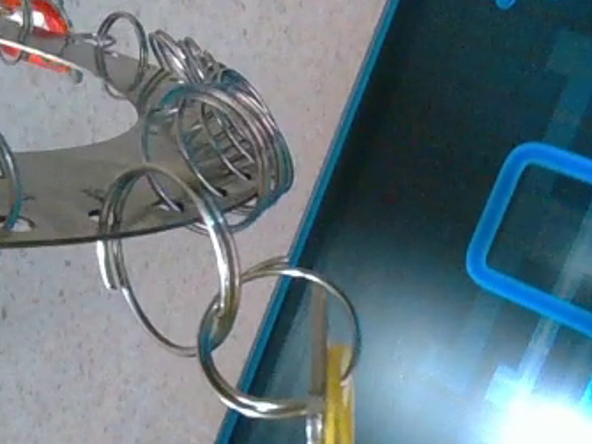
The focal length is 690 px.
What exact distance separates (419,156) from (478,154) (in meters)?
0.055

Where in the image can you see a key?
(336,418)

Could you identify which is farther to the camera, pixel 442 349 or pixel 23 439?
pixel 442 349

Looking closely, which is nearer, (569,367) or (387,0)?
(569,367)

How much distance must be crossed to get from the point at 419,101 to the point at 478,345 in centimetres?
22.8

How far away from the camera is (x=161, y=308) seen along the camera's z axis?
1.707ft

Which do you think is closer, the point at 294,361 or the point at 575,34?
the point at 575,34

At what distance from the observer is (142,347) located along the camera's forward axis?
51.8cm

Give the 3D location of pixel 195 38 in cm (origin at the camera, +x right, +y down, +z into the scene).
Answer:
(-6.3, -11.6, 44.3)

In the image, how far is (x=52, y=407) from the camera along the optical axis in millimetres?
462

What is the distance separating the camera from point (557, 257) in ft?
1.858

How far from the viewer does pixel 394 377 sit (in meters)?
0.629

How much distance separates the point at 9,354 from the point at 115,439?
15.0 cm

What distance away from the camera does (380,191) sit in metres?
0.651

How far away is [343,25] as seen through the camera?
572 millimetres

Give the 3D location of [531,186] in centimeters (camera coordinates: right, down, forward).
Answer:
(20.1, -3.0, 58.2)

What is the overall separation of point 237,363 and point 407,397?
0.524ft

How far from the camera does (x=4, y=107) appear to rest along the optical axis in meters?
0.354
